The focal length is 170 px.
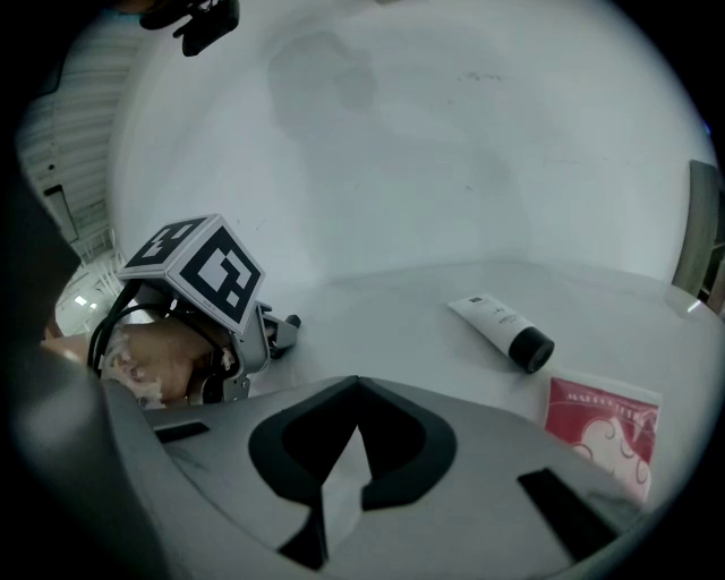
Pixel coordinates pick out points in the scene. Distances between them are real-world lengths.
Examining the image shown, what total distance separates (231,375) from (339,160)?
328mm

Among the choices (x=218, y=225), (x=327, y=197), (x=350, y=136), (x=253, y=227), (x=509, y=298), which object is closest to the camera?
(x=218, y=225)

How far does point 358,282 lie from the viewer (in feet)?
1.091

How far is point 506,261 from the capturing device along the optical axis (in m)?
0.240

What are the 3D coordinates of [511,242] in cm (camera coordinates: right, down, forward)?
(25.9, -8.1, 23.5)

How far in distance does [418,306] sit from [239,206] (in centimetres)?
45.0

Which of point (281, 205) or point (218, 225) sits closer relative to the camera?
point (218, 225)

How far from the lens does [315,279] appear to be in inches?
15.12

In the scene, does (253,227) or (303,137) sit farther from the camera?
(253,227)

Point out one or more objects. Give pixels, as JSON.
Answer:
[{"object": "red sachet", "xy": [599, 428]}, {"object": "black cap", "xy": [530, 350]}]

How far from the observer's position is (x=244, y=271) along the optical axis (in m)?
0.107

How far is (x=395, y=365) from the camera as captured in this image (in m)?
0.155

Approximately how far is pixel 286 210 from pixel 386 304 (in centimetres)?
28.1

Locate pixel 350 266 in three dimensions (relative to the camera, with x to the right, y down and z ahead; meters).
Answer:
(-0.023, -0.047, 0.347)

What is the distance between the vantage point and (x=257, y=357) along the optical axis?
111 mm

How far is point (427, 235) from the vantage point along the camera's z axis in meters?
0.278

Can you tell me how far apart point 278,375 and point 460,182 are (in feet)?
1.243

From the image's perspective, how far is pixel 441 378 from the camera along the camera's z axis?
0.127 metres
